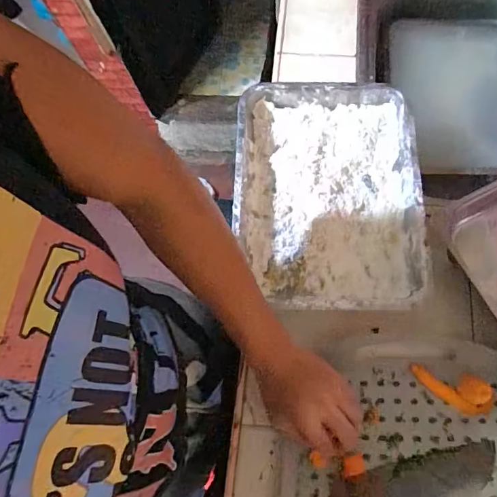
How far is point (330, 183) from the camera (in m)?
0.553
